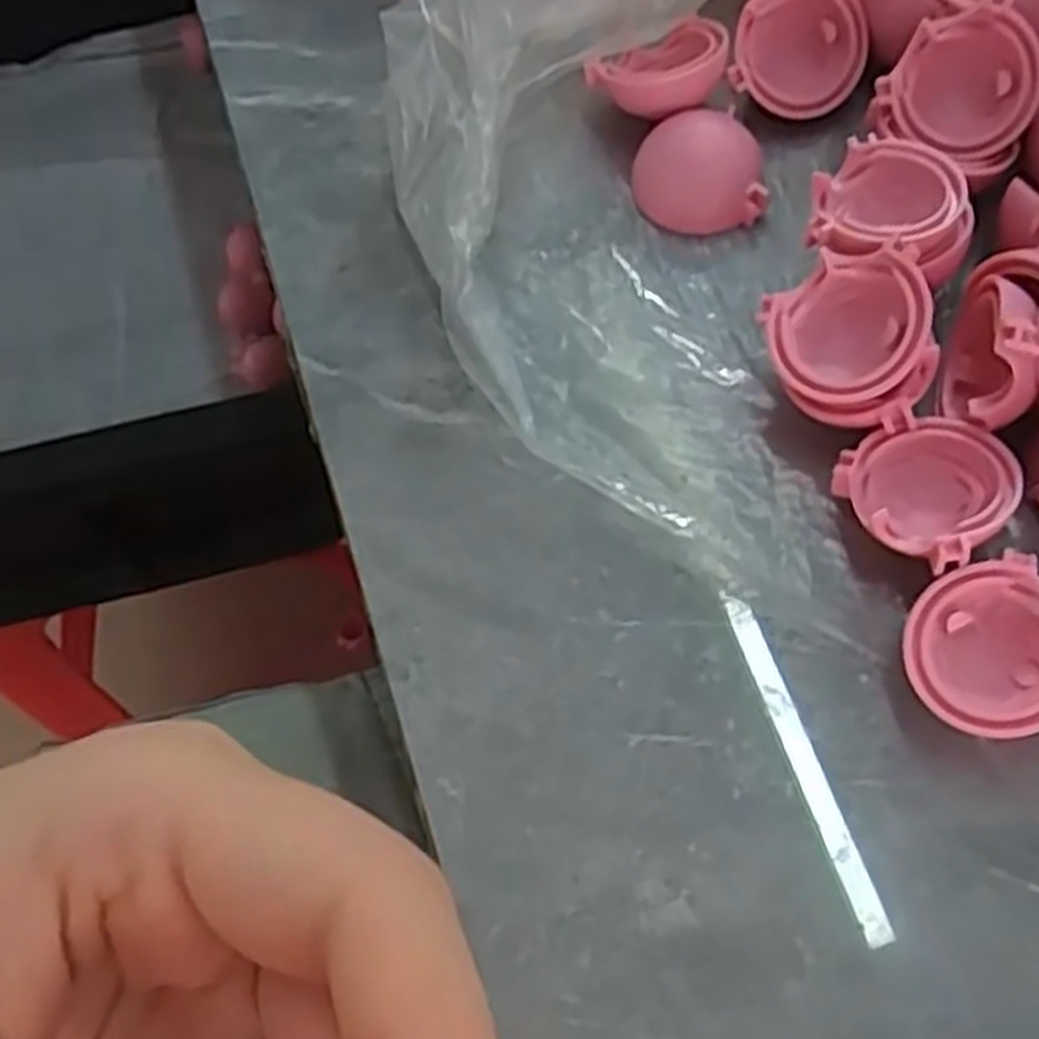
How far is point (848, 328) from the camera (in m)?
0.191
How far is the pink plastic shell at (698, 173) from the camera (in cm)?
23.3
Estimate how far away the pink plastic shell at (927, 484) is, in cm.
19.4
